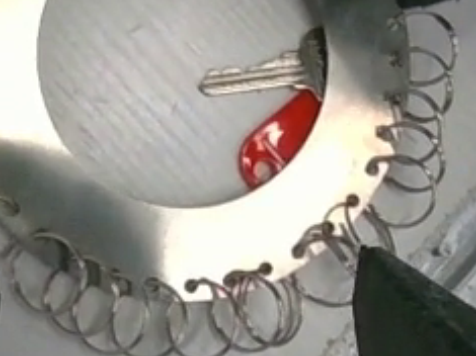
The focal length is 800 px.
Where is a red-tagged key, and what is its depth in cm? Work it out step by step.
Location: (272, 146)
Edge pixels: (242, 176), (319, 99)
Span in the image = √((319 - 242)² + (176 - 99)²) = 109 px
Actual span ≈ 3.4 cm
Distance from the camera = focal length · actual span / span in the image = 800 · 3.4 / 109 = 25.0 cm
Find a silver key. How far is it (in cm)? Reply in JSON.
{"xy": [300, 67], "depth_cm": 24.4}
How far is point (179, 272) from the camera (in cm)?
23.3
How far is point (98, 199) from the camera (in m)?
0.229
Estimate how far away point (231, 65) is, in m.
0.240
